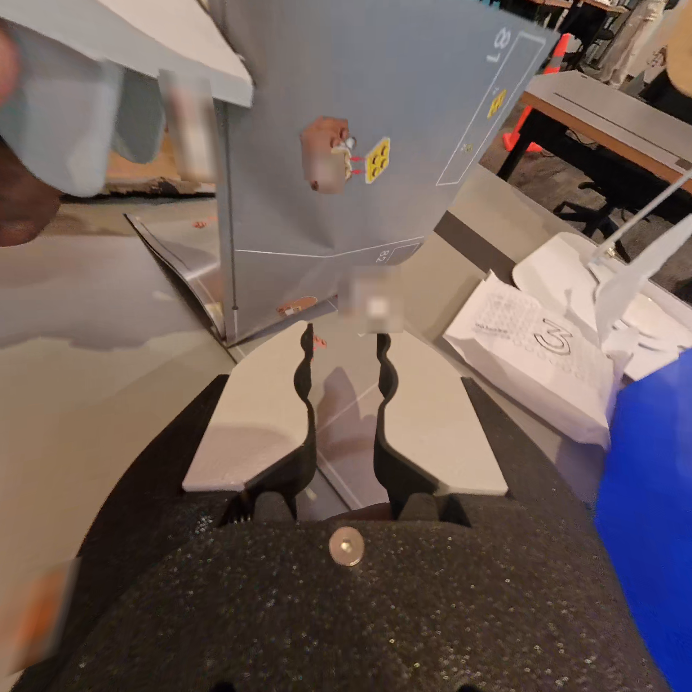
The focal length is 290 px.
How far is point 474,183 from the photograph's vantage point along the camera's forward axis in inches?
15.43

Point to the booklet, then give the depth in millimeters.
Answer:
(180, 262), 190 millimeters

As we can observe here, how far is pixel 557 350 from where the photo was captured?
0.705 feet

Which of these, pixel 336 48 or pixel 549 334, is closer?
pixel 336 48

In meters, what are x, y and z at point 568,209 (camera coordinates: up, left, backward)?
(1.035, -1.681, -2.196)

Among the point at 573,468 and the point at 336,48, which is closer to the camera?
the point at 336,48

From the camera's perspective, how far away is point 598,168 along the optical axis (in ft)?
3.981

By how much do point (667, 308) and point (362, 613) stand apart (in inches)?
17.62

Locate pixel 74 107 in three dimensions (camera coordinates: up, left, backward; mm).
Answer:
(63, 72, -77)

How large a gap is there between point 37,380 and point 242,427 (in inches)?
7.01

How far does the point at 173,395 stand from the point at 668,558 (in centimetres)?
26.3

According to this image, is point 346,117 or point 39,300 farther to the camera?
point 39,300

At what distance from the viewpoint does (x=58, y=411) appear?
0.162 m

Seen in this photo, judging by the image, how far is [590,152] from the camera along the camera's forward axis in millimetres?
1188

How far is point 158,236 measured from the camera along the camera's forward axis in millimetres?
227

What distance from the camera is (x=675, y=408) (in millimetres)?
178

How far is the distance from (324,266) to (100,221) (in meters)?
0.212

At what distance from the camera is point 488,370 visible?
0.217 m
